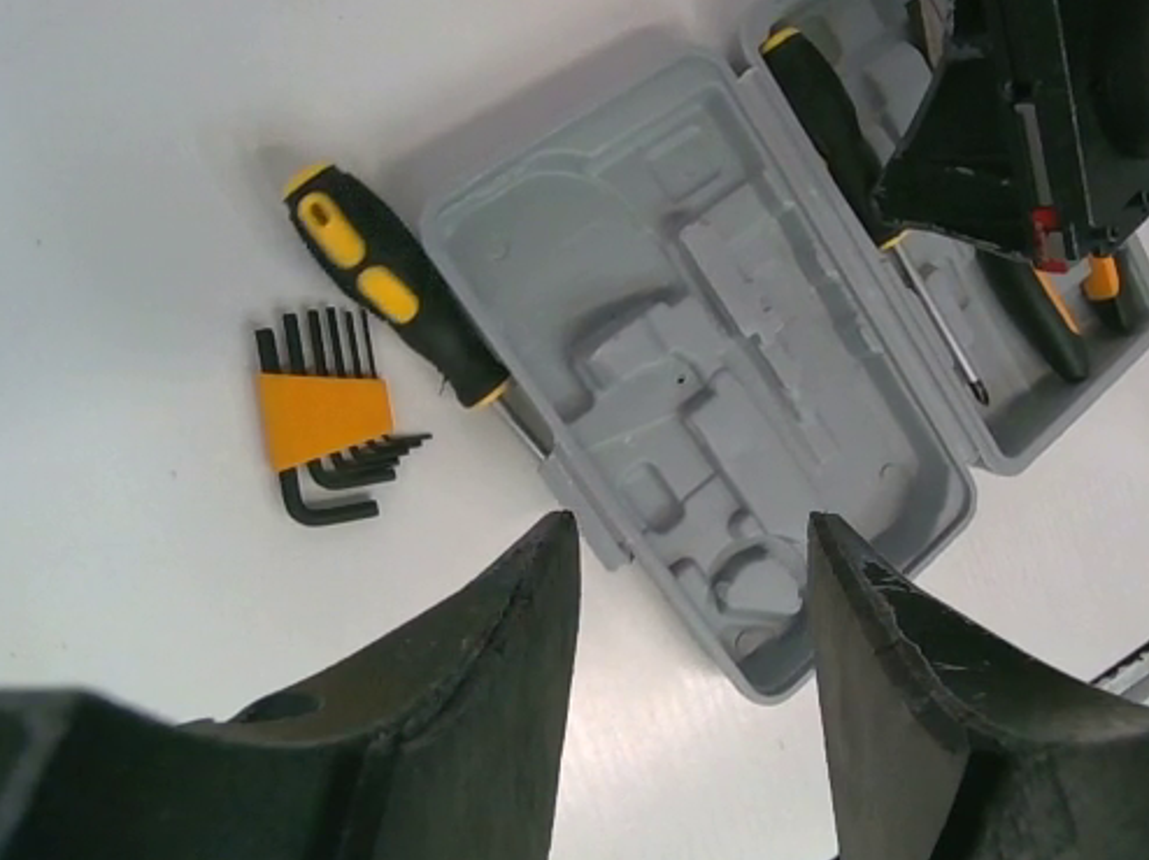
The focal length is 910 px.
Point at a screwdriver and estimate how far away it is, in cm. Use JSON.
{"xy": [815, 89], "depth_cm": 32.7}
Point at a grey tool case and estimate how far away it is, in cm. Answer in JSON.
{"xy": [731, 373], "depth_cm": 31.7}
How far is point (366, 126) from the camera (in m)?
0.279
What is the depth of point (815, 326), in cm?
33.1
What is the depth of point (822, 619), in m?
0.129
